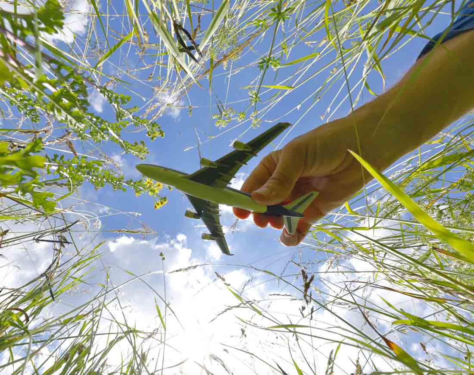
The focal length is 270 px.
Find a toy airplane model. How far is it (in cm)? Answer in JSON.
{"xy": [220, 193], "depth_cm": 23.7}
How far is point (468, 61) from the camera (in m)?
0.186
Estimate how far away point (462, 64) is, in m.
0.186
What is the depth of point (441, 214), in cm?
26.0
